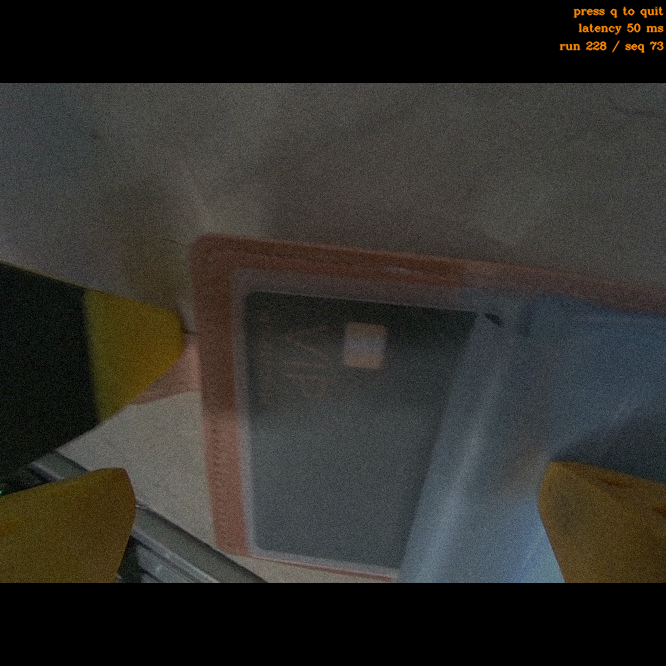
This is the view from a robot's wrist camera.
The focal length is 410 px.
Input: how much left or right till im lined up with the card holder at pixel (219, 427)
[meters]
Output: 0.031 meters to the left.
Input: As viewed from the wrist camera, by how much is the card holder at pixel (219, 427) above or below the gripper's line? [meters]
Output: 0.002 meters up.
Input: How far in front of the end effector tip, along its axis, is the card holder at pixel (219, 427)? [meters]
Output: 0.019 meters.
